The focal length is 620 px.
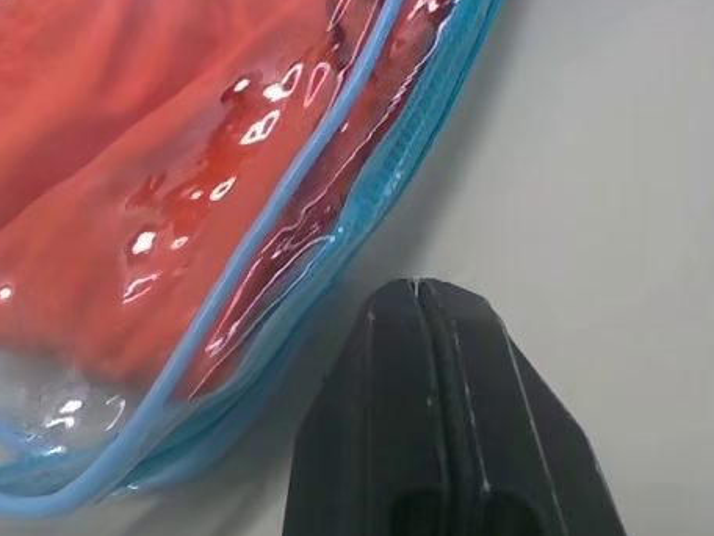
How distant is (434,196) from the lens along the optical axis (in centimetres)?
16.2

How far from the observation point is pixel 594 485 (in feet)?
0.201

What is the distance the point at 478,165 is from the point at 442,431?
112 mm

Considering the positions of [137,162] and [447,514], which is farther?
[137,162]

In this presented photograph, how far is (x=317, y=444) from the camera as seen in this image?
2.53 inches

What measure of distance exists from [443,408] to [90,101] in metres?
0.144

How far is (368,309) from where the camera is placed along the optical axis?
77 millimetres

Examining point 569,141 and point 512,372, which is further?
point 569,141

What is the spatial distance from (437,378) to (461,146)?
10.9 centimetres

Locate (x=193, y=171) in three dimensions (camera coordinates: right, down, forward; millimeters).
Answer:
(-40, -23, 151)

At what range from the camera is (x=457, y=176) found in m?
0.163

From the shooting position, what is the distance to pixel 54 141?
162mm

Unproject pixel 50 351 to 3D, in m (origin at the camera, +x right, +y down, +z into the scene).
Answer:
(-0.067, 0.018, 0.137)

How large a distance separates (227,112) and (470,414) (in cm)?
11.7

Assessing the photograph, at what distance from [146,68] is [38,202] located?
0.158ft

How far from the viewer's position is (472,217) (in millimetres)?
159

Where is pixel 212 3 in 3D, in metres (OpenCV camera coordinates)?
(-0.041, -0.076, 0.176)

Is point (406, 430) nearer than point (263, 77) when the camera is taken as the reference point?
Yes

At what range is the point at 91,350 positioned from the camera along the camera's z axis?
13.4cm

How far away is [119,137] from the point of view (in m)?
0.162
